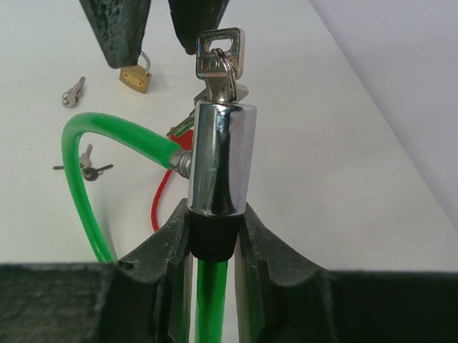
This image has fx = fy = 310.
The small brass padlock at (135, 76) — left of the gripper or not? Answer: Yes.
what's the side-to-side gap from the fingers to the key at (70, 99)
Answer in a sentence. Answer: Measured left/right from the fingertips, the key at (70, 99) sits 16.6 centimeters left.
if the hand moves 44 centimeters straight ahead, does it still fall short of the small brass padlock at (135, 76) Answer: No.
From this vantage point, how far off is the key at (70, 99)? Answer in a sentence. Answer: By my estimate, the key at (70, 99) is 34.7 centimeters from the camera.
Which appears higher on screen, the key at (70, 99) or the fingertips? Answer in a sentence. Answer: In the photo, the key at (70, 99) appears higher than the fingertips.
